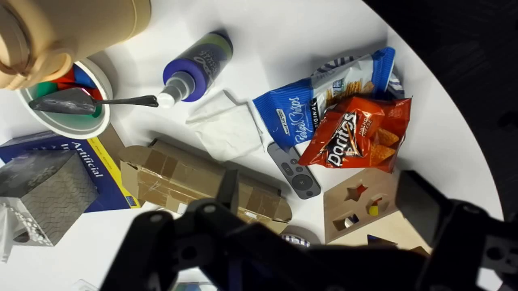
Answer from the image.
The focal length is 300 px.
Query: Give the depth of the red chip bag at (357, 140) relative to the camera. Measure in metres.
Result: 0.410 m
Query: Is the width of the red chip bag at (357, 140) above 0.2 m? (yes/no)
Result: no
